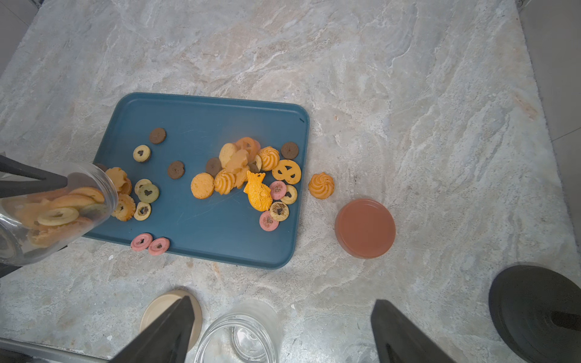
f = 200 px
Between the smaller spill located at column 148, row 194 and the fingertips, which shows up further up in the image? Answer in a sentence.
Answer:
The smaller spill located at column 148, row 194 is further up in the image.
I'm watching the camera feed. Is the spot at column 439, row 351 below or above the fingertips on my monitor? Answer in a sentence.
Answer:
In the image, the spot at column 439, row 351 is below the fingertips.
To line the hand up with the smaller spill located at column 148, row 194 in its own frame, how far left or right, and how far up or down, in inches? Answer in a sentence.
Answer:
It's 9.1 in to the left and 2.8 in down in the gripper's frame.
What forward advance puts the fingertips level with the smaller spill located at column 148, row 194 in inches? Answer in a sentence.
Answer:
The approach depth from the fingertips to the smaller spill located at column 148, row 194 is about 9.7 in.
